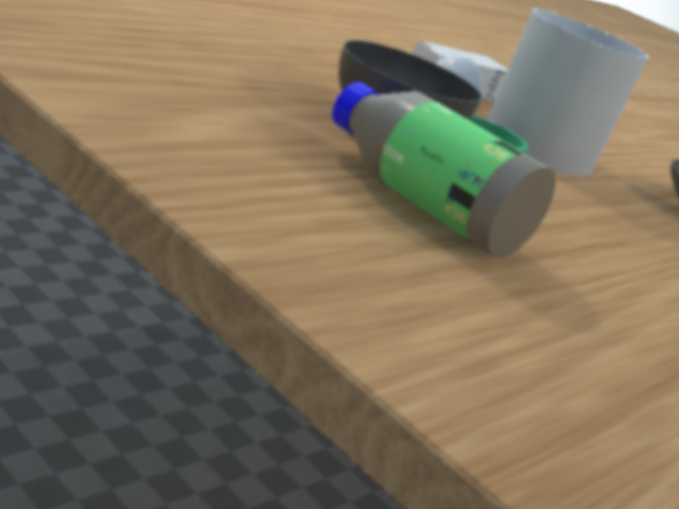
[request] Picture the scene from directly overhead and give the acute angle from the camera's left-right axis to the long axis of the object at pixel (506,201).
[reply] 43°.
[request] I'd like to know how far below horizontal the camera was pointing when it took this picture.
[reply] 23°.
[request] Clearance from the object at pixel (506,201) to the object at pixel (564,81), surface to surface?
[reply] 17 centimetres.
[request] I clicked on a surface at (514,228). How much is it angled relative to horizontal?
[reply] 90°.
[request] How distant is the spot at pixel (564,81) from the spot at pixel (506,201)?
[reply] 25 centimetres.
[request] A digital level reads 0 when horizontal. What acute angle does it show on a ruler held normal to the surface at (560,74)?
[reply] 0°.
